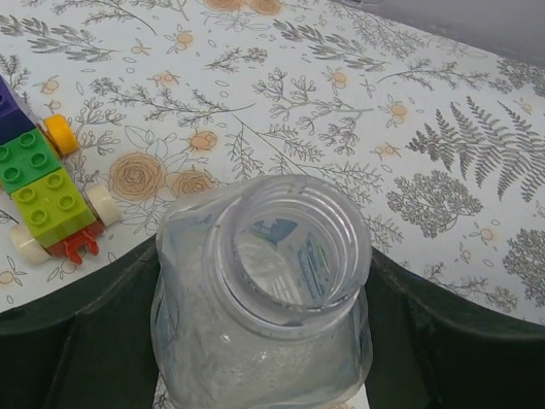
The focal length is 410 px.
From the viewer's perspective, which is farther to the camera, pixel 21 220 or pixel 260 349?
pixel 21 220

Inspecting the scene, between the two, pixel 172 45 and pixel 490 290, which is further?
pixel 172 45

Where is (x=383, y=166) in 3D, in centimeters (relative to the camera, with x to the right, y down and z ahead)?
(8.7, -3.0, 31.6)

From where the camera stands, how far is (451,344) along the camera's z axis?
0.067 m

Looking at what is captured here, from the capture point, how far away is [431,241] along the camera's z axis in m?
0.294

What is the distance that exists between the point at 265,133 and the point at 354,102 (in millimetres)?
85

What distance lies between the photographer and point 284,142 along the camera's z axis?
31.4cm

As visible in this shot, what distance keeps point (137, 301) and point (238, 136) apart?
0.221 meters

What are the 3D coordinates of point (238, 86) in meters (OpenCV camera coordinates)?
(-0.028, -0.098, 0.332)

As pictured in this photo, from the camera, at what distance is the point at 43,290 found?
0.247 meters

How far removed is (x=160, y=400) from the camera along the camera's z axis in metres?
0.231

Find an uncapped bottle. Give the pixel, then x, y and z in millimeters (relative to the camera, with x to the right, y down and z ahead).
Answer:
(254, 387), at (-5, 53, 118)

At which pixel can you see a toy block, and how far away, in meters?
(32, 165), 0.224 meters

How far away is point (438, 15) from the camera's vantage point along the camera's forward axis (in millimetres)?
385

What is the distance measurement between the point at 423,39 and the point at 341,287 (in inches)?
13.58

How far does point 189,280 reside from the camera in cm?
11.7

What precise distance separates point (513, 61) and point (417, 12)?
0.103 m

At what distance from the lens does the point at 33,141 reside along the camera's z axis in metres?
0.229

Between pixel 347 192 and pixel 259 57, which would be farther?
pixel 259 57
